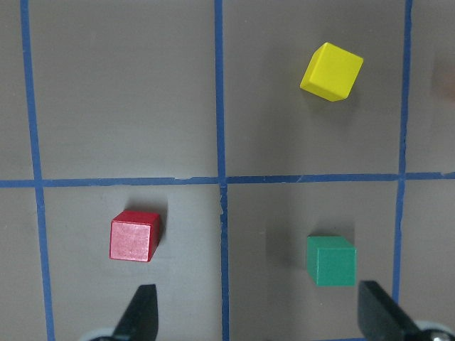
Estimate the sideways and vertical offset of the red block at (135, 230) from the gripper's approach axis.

Left: 0.125 m / down: 0.037 m.

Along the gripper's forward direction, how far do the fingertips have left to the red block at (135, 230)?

~0.224 m.

